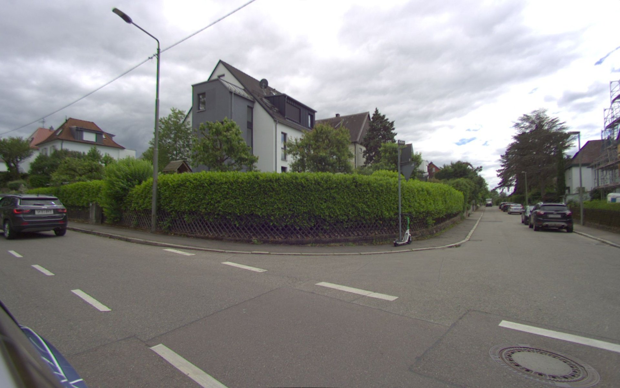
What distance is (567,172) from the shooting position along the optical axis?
55.0 m

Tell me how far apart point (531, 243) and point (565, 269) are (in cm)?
626

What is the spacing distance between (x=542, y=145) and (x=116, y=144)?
245ft

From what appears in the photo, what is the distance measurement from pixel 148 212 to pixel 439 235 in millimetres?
13990

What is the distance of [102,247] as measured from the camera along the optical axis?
10293 millimetres

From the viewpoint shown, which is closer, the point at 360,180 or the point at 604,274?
the point at 604,274

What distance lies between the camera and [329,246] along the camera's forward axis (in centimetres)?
1114

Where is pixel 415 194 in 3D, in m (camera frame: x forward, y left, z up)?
(13.92, -4.75, -0.05)

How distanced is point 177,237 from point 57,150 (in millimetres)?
41993

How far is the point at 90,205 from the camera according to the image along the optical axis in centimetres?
1673

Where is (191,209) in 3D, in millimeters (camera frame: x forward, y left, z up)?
(11920, 4215, -588)

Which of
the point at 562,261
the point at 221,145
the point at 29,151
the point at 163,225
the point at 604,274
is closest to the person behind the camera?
the point at 604,274

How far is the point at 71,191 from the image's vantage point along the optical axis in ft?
64.9

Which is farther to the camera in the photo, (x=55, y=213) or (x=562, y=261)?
(x=55, y=213)

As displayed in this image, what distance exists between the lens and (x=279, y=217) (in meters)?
11.0

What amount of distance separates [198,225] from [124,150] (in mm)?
50813

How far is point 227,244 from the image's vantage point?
1065 cm

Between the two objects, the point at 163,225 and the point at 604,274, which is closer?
the point at 604,274

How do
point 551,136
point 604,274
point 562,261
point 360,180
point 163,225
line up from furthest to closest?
point 551,136 → point 163,225 → point 360,180 → point 562,261 → point 604,274

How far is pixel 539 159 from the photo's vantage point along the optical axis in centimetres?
5855

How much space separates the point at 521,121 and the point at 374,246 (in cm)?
6310

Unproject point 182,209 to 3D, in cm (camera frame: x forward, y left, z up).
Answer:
(1229, 469, -62)

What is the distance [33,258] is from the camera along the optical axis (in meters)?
8.19
